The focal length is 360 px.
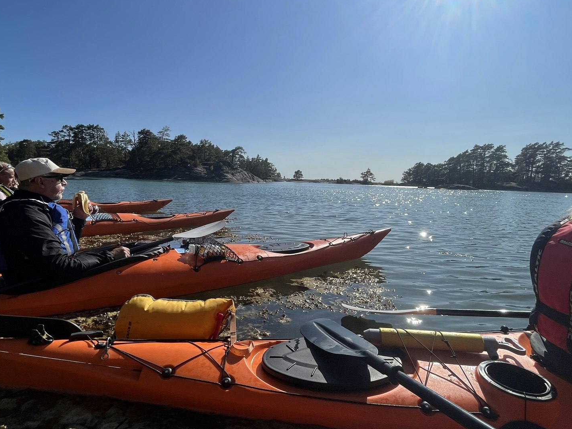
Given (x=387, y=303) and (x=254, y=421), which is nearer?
(x=254, y=421)

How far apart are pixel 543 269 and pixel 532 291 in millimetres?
5306

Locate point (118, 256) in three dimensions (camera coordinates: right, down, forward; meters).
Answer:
(-2.30, 0.57, 4.91)

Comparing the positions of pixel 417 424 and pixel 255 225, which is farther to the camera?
pixel 255 225

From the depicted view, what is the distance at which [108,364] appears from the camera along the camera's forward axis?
2.85 m

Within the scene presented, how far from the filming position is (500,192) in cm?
7236

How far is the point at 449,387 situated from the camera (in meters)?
2.68

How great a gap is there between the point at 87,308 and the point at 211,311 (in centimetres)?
230

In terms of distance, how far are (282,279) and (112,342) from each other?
3810mm

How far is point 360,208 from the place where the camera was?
74.9 ft

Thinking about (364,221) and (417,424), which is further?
(364,221)

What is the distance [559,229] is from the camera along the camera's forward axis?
2.62 m

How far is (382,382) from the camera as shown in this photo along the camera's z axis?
267 centimetres

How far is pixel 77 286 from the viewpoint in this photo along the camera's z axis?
4426 millimetres

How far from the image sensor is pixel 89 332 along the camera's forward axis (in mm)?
3270

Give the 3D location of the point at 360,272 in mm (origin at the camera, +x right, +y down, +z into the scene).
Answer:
(1503, 1180, 7413)

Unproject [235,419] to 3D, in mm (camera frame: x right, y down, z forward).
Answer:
(-383, 1523, 2743)

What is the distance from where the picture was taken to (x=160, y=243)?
5.88 meters

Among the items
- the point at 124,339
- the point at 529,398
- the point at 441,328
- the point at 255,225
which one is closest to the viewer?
the point at 529,398

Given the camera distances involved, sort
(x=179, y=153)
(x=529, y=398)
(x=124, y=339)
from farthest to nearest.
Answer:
(x=179, y=153) > (x=124, y=339) > (x=529, y=398)

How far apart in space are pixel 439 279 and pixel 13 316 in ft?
22.2

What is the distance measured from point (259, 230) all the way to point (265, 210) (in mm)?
6728

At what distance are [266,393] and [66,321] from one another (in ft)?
6.27
